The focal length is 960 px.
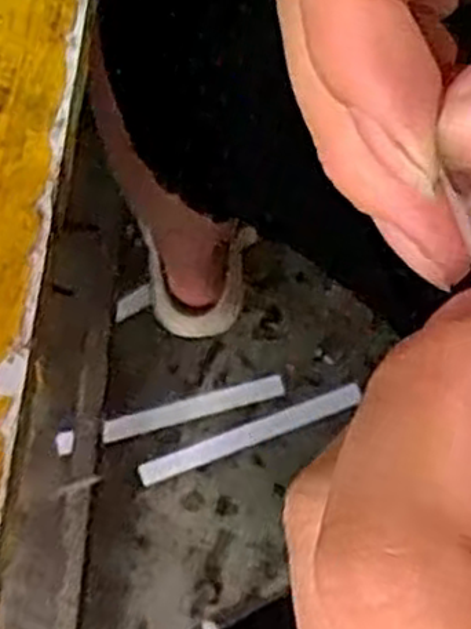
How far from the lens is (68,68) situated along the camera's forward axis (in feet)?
0.80

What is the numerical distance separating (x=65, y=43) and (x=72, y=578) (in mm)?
700

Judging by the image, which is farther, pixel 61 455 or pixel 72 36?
pixel 61 455

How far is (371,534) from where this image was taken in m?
0.11

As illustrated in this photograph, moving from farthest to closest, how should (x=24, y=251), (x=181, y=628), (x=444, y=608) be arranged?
(x=181, y=628)
(x=24, y=251)
(x=444, y=608)

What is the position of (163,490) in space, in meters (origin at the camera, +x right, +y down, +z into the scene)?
(-0.068, 0.163, 0.930)

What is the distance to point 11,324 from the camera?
0.23 metres

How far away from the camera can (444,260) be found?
0.14 metres

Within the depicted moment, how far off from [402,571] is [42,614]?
0.86 metres

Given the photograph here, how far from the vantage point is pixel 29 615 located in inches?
35.63

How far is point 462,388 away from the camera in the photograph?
11.7 cm

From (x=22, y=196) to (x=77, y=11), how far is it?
54mm

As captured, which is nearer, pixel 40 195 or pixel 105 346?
pixel 40 195

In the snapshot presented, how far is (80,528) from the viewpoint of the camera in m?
0.87

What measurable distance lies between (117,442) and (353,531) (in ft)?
2.75

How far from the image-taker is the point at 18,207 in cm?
23.5

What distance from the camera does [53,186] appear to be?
0.776 ft

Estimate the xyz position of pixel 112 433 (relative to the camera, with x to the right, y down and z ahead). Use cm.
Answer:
(-11.8, 11.2, 93.4)

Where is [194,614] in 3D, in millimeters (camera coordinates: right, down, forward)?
(-37, 267, 907)

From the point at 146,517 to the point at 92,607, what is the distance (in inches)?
3.51

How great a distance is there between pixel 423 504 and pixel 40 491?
84.5 cm

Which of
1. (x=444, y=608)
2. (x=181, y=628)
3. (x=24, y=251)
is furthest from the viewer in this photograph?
(x=181, y=628)

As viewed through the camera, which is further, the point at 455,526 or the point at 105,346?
the point at 105,346
